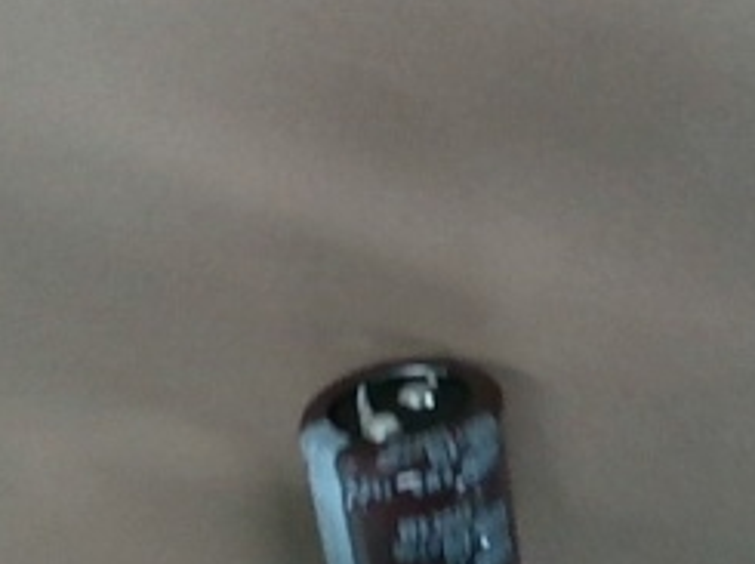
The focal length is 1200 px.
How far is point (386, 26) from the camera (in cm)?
17.0
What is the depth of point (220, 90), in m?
0.174
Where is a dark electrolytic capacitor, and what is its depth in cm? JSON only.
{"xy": [420, 540], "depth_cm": 17.4}
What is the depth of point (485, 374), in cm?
19.1
